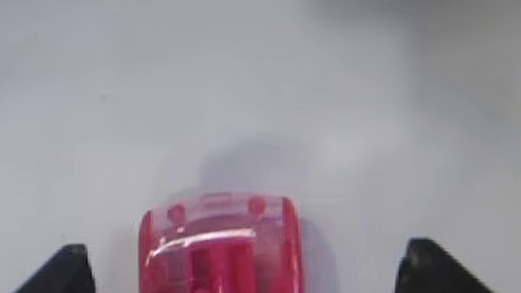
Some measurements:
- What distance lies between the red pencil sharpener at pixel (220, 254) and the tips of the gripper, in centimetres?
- 3.7 cm.
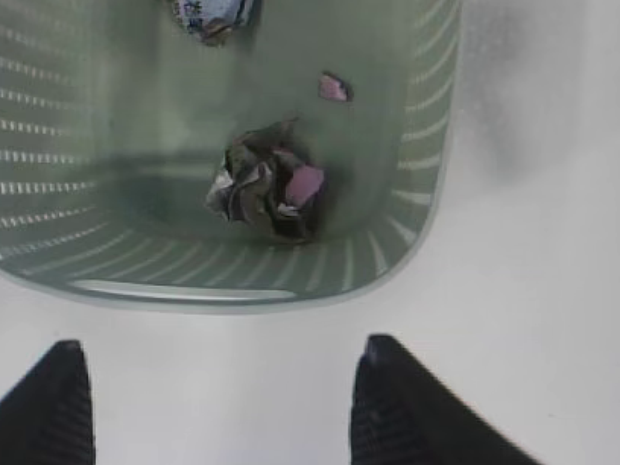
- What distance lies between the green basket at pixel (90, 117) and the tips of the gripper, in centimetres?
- 20.6 cm.
